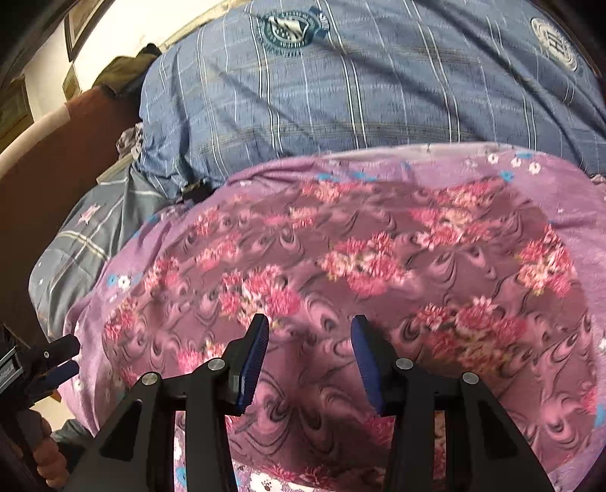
I'd like the distance from the camera to the surface at (500, 226). Answer in cm. Roughly is fine. The depth at the surface at (500, 226) is 14 centimetres.
Does the surface at (428, 212) lie beyond 10 centimetres of the camera? (Y/N) Y.
Determine whether the surface at (281, 313) is positioned at a distance of less than 33 centimetres from the camera. (Y/N) Y.
Taking depth into account, what's the distance between the surface at (412, 424) and the surface at (281, 313) (cm)? Roughly is fine. The distance from the surface at (412, 424) to the surface at (281, 313) is 11 centimetres.
What is the depth value of the surface at (416, 165) (cm)? Roughly is fine. The distance from the camera to the surface at (416, 165) comes out to 29 centimetres.
The surface at (412, 424) or the surface at (488, 158): which one is farther away from the camera? As for the surface at (412, 424) and the surface at (488, 158), the farther away is the surface at (488, 158).
